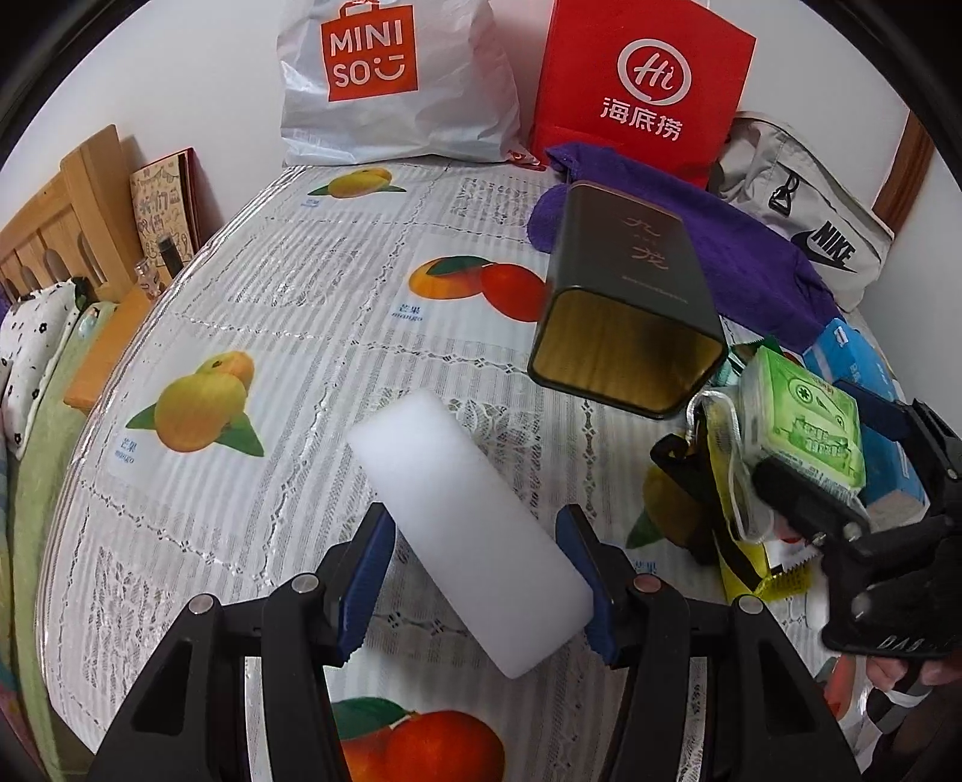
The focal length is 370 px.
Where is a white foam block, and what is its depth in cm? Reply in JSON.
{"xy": [466, 527], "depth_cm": 8.4}
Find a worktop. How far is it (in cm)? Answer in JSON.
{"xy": [289, 337], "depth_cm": 17.7}
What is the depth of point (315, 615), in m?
0.065
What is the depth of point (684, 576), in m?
0.131
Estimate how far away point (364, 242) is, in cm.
22.5
